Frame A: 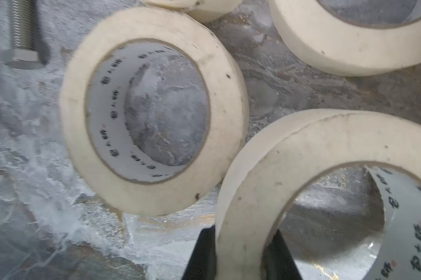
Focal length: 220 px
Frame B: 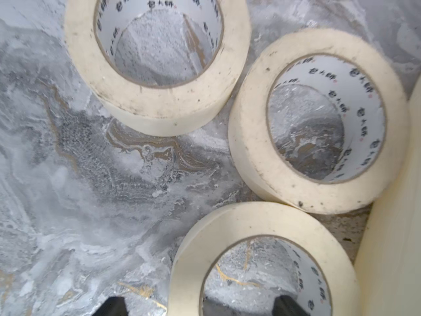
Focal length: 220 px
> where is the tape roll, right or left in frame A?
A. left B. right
A. left
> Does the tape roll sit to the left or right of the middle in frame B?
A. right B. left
A. right
